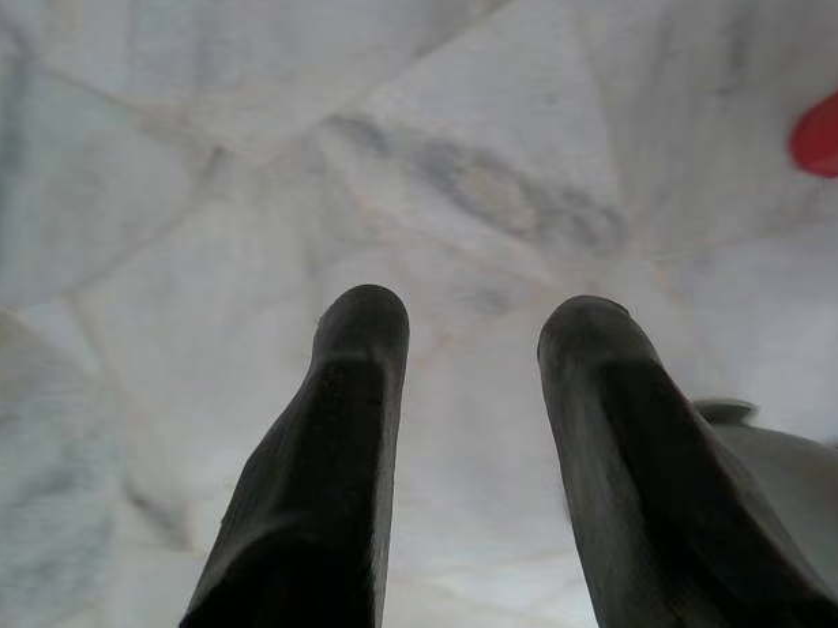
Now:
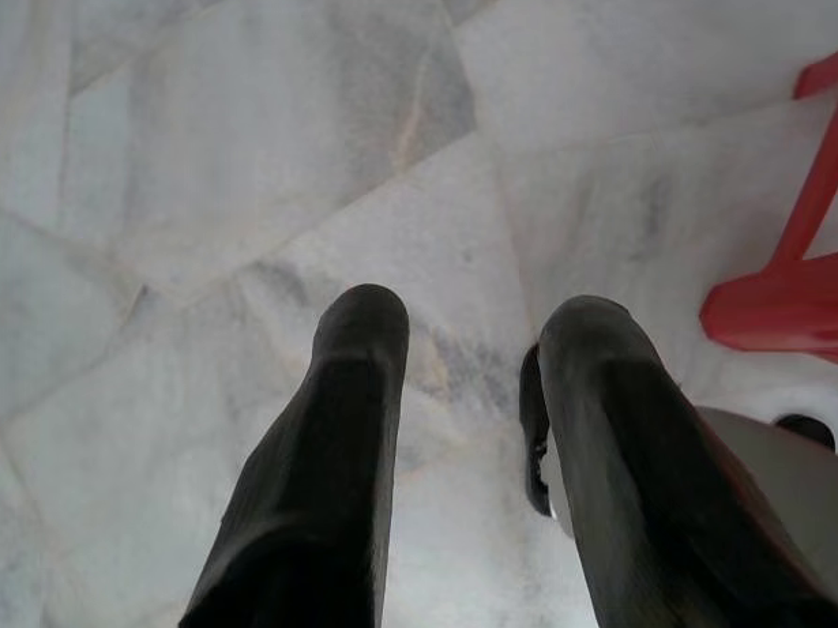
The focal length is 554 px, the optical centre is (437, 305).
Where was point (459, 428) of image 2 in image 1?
[547, 268]
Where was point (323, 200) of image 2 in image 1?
[401, 52]
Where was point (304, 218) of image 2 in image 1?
[382, 70]
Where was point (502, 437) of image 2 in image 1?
[590, 276]
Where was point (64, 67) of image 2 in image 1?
out of view
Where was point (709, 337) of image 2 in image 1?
[800, 166]
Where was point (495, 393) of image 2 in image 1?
[583, 232]
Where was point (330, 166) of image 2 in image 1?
[407, 18]
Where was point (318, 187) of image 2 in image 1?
[395, 39]
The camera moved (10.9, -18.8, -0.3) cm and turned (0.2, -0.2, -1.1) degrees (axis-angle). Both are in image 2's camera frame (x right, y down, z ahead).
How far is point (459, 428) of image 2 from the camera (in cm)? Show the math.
In image 1: (547, 268)
Lens distortion: small
Corrected for the turn = (547, 268) rotated by (-0.2, 0.2, 1.1) degrees = (550, 272)
Disparity in y = 272 - 428 = -156 px
Pixels from centre = 272 - 305 = -33 px
Depth = (focal length · move down - pixels from centre · move ahead) / disparity = (554 · (-18.8) - (-33) · (-0.3)) / (-156) = (-10415.2 - 9.9) / (-156) = -10425.1 / (-156) = 66.8 cm
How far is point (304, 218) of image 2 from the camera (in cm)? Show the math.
In image 1: (382, 70)
Lens distortion: small
Corrected for the turn = (382, 70) rotated by (-0.2, 0.2, 1.1) degrees = (389, 71)
Disparity in y = 71 - 218 = -147 px
Pixels from centre = 71 - 305 = -234 px
Depth = (focal length · move down - pixels from centre · move ahead) / disparity = (554 · (-18.8) - (-234) · (-0.3)) / (-147) = (-10415.2 - 70.2) / (-147) = -10485.4 / (-147) = 71.3 cm
